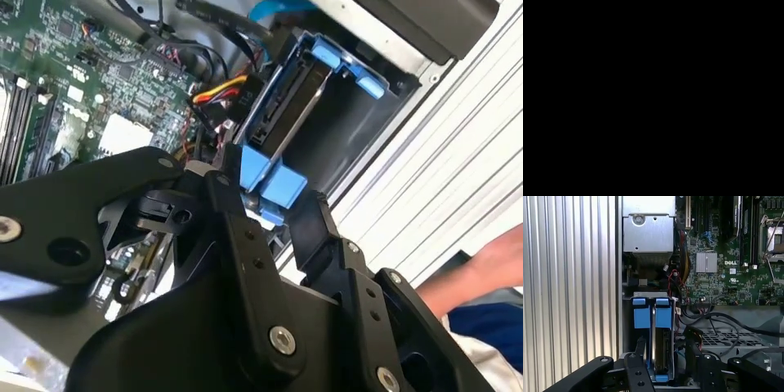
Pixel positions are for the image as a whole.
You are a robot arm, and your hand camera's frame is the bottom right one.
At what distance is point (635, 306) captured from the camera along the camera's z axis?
0.704 ft

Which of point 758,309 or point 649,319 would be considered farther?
point 758,309

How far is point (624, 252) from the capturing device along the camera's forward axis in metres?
0.21

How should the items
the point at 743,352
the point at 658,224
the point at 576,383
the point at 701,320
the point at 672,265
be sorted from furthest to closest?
1. the point at 701,320
2. the point at 672,265
3. the point at 743,352
4. the point at 658,224
5. the point at 576,383

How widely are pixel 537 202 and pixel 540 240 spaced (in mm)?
85

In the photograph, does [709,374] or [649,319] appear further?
[649,319]

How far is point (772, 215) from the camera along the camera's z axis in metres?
0.34

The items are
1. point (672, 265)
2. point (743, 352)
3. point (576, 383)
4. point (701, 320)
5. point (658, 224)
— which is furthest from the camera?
point (701, 320)

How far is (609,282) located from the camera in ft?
1.19

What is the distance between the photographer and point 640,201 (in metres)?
0.20

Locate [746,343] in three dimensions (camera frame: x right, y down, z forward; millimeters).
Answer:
(170, 86, 292)

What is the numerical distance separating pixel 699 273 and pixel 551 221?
349 mm

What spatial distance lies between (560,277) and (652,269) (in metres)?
0.21

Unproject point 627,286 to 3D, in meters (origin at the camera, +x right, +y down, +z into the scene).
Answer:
(-0.035, -0.013, 0.227)

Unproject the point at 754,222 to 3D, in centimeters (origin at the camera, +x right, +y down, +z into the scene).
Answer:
(20.9, -15.3, 33.1)

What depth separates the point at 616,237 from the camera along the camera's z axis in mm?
198

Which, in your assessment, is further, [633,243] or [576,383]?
[633,243]

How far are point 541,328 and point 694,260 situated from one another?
376mm

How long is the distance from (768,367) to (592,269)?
1.190ft

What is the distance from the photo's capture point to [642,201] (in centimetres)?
19.8

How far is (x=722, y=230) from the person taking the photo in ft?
1.05

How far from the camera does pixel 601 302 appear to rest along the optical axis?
365mm

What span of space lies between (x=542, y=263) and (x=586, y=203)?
0.17 m
